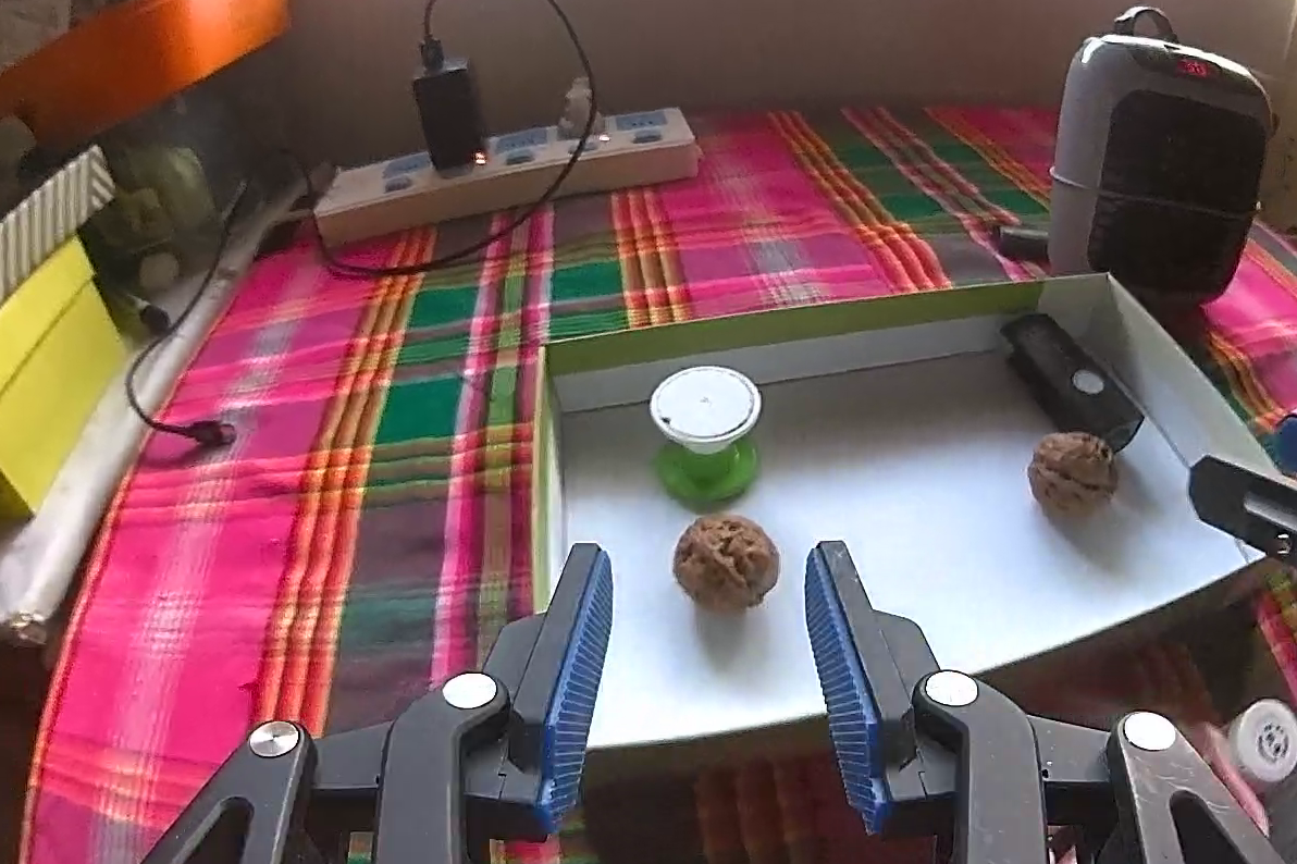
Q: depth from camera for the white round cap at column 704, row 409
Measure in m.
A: Roughly 0.209 m from the viewpoint.
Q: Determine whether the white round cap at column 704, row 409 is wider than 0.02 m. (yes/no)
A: Yes.
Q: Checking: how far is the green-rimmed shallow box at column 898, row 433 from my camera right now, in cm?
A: Its depth is about 23.9 cm.
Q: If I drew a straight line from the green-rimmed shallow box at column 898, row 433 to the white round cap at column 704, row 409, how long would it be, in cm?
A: About 7.8 cm, straight-line.
